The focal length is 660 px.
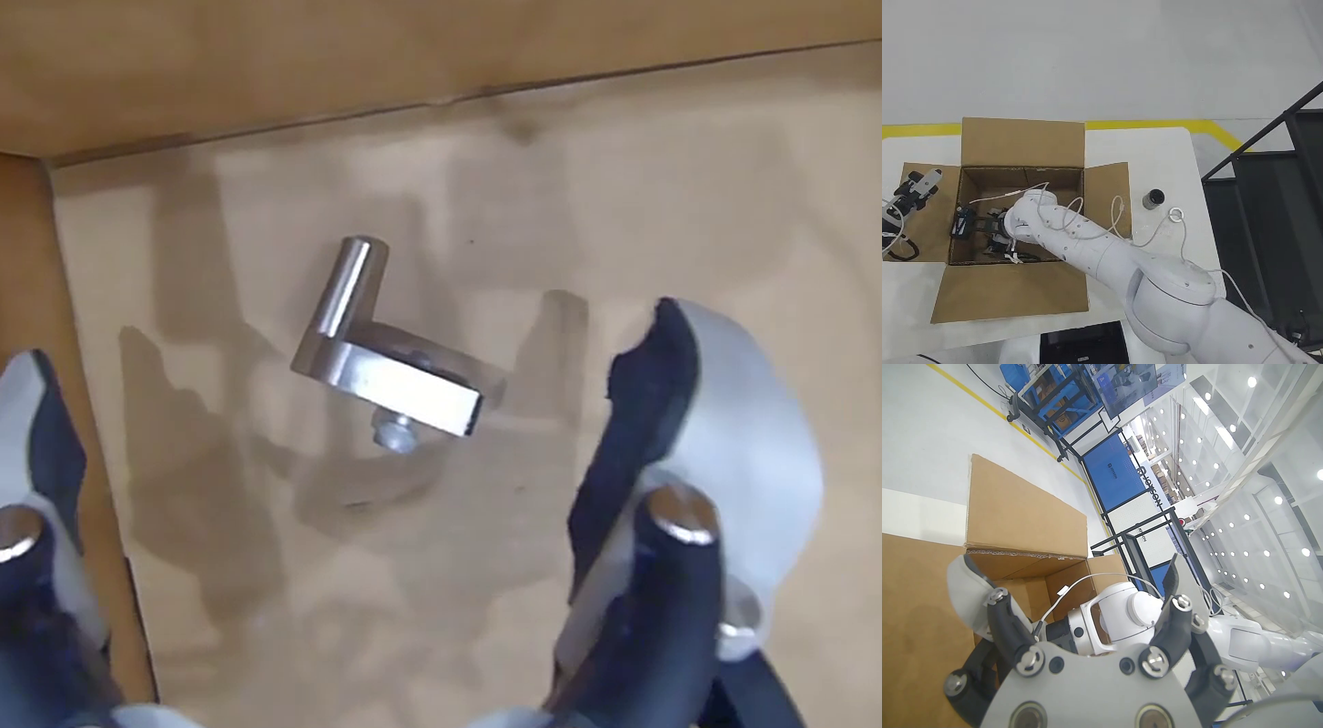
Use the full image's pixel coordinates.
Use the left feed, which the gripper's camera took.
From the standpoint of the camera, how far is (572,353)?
15.9 centimetres

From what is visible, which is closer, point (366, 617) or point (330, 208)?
point (330, 208)

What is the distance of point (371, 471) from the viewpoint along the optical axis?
16.7 cm

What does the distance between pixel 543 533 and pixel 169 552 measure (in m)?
0.10

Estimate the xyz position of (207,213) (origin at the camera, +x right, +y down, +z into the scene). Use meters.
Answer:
(-0.058, -0.037, 0.152)

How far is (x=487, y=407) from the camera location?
163 millimetres

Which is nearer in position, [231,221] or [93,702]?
[93,702]

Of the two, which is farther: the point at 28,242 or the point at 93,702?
the point at 28,242

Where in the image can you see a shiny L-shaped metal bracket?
[388,370]

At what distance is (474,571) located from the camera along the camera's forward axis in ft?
0.57

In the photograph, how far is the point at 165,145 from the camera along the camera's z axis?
0.15 metres

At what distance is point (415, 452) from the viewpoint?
16.6cm

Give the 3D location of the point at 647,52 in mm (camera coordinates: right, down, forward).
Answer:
(41, -62, 129)

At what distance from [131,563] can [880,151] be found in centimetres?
21.4

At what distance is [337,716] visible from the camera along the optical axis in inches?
7.28

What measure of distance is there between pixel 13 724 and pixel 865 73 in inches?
7.44

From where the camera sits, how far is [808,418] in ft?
0.54

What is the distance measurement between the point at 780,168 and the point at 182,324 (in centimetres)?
14.7
